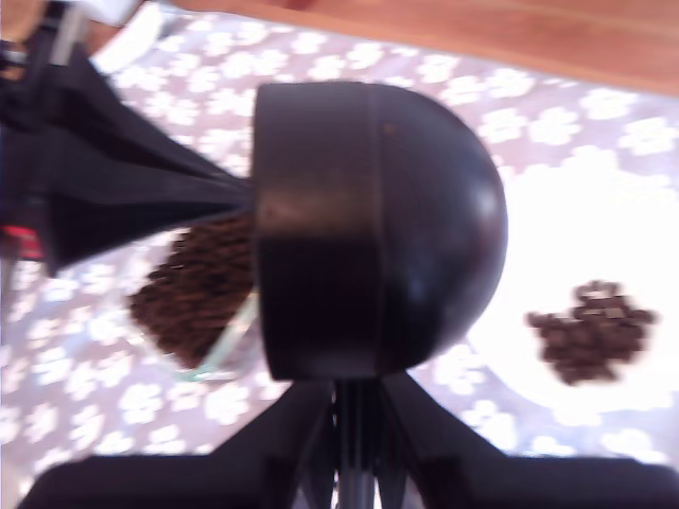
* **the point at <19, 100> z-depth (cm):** 16.6
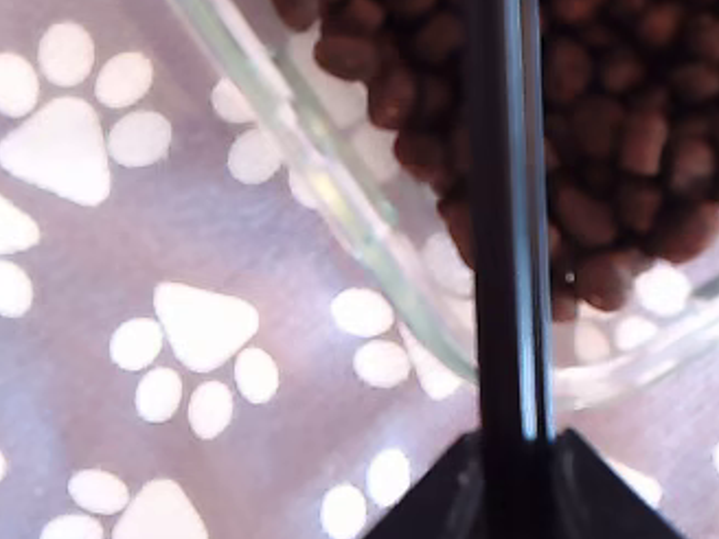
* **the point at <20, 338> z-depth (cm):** 20.4
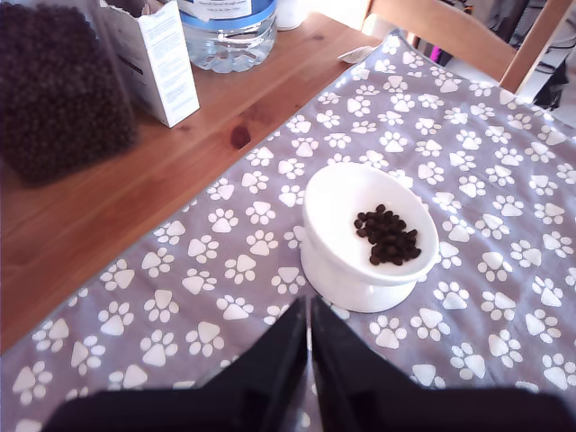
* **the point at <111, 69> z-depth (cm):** 38.5
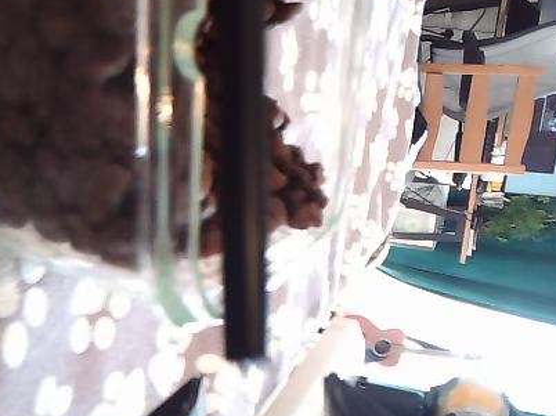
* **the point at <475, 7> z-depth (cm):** 320.5
